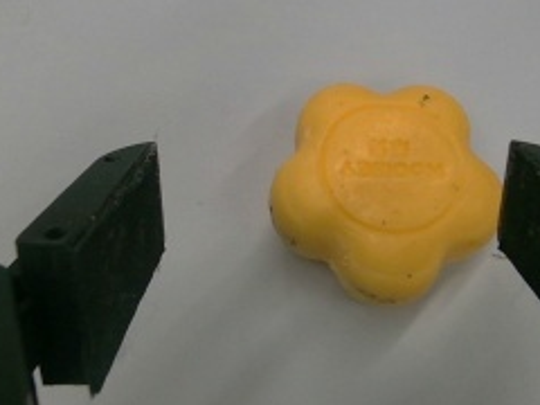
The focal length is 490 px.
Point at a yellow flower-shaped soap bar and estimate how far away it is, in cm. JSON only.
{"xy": [385, 190], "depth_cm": 12.9}
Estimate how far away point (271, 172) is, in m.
0.168
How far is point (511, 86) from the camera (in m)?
0.182
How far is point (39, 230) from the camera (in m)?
0.067
